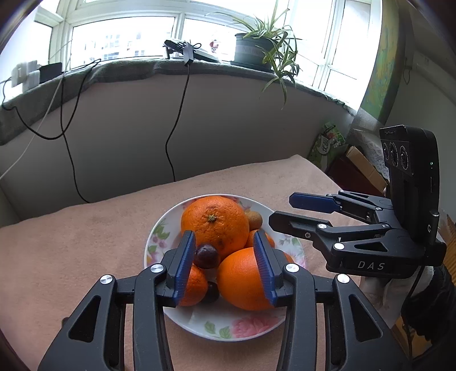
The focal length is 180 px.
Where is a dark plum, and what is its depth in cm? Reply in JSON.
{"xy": [206, 255], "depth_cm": 14.4}
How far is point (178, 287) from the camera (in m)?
0.069
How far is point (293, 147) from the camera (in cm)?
68.0
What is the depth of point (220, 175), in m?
0.322
